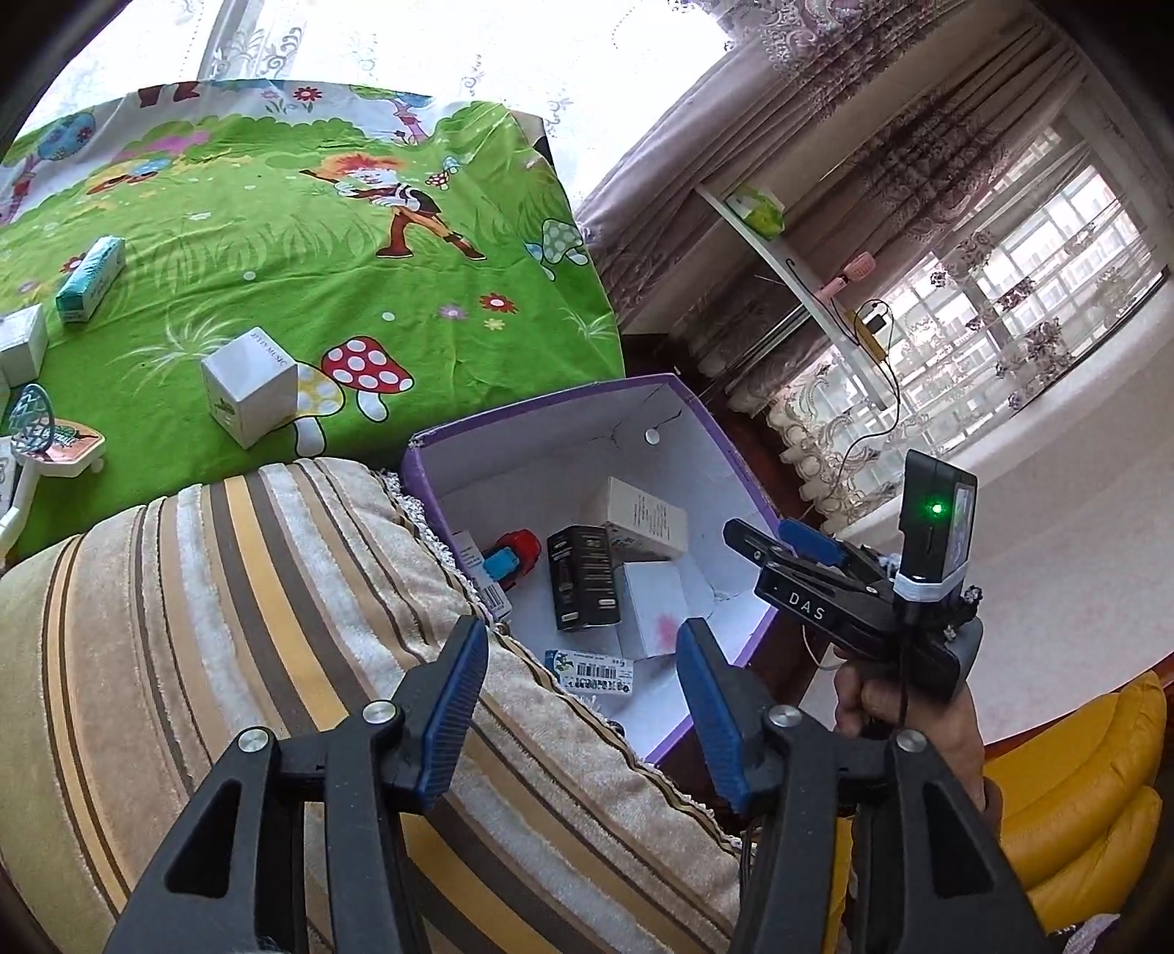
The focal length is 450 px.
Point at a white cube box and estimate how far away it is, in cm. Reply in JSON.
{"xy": [249, 386], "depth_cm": 17.0}
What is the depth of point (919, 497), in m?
0.17
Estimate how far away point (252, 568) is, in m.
0.12
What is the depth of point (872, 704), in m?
0.18
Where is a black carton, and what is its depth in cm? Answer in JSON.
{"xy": [582, 577], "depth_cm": 36.1}
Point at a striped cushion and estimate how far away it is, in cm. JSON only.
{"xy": [219, 624], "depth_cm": 9.8}
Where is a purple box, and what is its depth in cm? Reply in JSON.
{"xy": [704, 418], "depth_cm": 44.4}
